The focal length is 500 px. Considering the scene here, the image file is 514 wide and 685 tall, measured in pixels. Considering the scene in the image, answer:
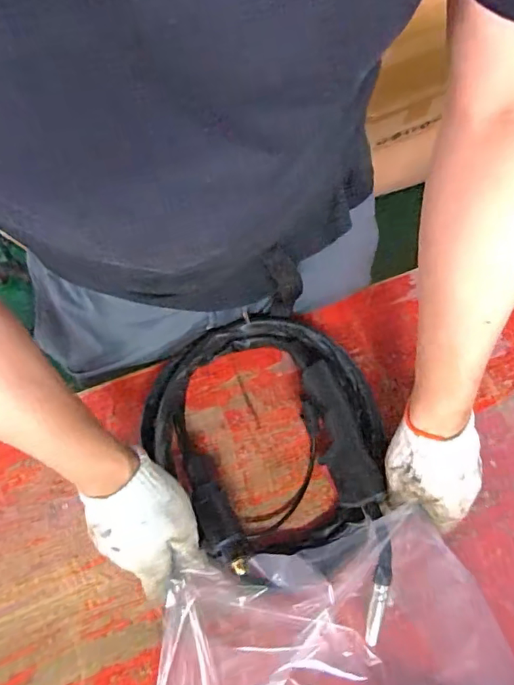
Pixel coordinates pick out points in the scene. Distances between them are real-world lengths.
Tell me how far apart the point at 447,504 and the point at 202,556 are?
228 millimetres

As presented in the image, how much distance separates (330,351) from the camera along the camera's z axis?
1.758 ft

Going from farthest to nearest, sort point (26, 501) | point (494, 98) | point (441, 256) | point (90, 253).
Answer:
point (26, 501) → point (90, 253) → point (441, 256) → point (494, 98)

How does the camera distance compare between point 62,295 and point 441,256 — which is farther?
point 62,295

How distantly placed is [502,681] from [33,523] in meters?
0.48

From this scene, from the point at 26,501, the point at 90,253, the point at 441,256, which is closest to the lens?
the point at 441,256

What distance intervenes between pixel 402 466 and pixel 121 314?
0.33 metres

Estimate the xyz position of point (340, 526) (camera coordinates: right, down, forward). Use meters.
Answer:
(0.082, 0.181, 0.475)

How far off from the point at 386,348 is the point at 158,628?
1.261ft

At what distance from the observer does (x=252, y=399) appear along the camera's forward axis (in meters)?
0.57

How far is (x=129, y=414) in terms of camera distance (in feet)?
1.89

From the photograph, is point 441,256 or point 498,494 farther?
point 498,494

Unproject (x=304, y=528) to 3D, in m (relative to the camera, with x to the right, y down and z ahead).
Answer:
(0.049, 0.194, 0.502)

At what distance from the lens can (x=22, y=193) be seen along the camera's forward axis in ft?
1.19

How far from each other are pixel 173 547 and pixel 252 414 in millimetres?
174

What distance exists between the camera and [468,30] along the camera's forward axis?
10.66 inches

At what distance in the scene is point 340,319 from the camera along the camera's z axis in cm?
60.2

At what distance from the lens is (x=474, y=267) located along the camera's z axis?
35.2 centimetres

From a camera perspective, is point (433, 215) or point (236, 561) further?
point (236, 561)

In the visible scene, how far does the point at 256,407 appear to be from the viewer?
0.56m

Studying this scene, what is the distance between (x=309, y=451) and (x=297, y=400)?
0.06 metres

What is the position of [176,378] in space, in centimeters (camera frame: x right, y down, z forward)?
(-8.4, 4.0, 53.6)

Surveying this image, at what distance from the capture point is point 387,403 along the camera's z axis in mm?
554
